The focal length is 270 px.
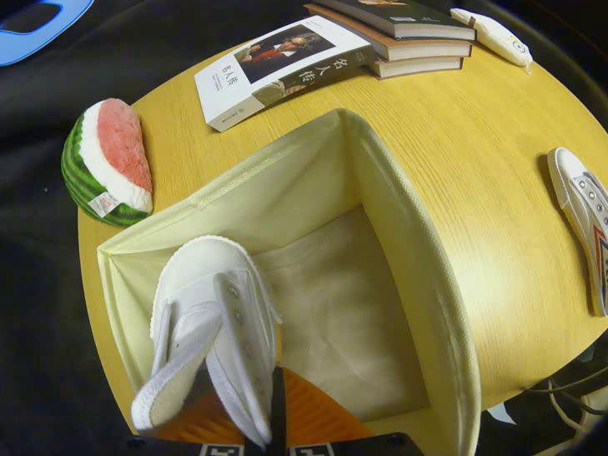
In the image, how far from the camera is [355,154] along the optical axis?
0.168m

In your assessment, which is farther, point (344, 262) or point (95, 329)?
point (95, 329)

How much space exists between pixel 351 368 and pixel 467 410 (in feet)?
0.611

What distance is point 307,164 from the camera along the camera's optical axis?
0.170 meters

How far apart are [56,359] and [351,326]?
800 mm

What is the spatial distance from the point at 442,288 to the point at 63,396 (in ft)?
2.955

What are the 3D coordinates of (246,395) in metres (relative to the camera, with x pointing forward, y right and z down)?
(0.085, -0.020, 0.073)

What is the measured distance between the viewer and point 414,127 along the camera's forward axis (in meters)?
0.310

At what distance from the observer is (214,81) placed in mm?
360

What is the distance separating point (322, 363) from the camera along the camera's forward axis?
0.269 m

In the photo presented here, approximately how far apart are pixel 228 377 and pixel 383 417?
25.5 centimetres

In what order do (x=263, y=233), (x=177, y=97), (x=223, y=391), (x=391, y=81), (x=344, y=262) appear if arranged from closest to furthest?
(x=223, y=391) < (x=263, y=233) < (x=344, y=262) < (x=391, y=81) < (x=177, y=97)

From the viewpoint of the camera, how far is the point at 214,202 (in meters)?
0.164

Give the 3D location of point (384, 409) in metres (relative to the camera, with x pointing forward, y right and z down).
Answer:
(0.233, 0.102, 0.227)

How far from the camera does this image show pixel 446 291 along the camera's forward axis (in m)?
0.110

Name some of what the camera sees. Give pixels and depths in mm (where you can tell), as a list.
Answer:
- watermelon-slice cushion (108,162): 306 mm
- open storage box (394,207)
- loose book (281,68): 313 mm
- white shoe (215,323)
- cream fabric storage box (419,289)
- round wooden desk (478,164): 280 mm

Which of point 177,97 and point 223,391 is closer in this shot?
point 223,391

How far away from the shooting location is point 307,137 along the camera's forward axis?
145mm
